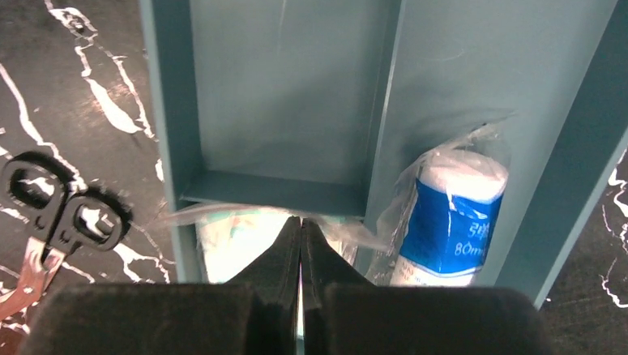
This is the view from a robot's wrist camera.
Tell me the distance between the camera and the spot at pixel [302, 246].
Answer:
approx. 4.3 inches
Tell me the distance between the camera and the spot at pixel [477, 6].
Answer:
approx. 4.8 inches
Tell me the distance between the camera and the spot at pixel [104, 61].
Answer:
approx. 5.5 inches
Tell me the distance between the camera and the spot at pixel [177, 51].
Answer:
approx. 4.8 inches
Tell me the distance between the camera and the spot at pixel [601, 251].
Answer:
approx. 6.5 inches
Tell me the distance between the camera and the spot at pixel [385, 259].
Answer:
approx. 6.2 inches
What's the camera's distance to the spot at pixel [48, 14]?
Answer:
approx. 5.2 inches
